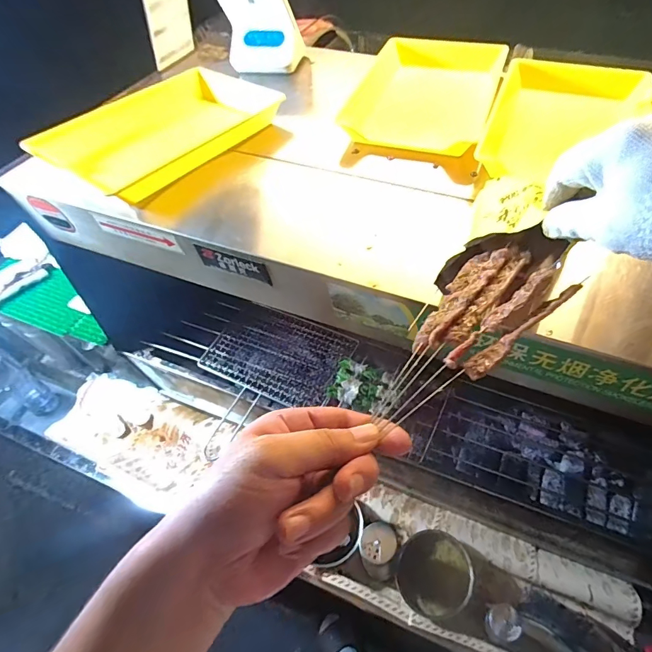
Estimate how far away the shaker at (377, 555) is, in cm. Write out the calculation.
Endpoints: (379, 520), (379, 582)
Physical span ≈ 10.6 cm
Span in pixels = 582 - 520 = 62 px
Focal length ≈ 400 px
Depth = focal length * physical span / span in pixels = 400 * 10.6 / 62 = 68.4 cm
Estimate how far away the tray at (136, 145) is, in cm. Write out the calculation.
Endpoints: (21, 146), (284, 97)
Physical span ≈ 39.2 cm
Span in pixels = sqrt((284 - 21)^2 + (146 - 97)^2) = 268 px
Depth = focal length * physical span / span in pixels = 400 * 39.2 / 268 = 58.5 cm
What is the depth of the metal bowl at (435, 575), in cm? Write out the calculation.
Endpoints: (434, 529), (434, 621)
Physical span ≈ 16.8 cm
Span in pixels = 621 - 529 = 92 px
Depth = focal length * physical span / span in pixels = 400 * 16.8 / 92 = 73.0 cm
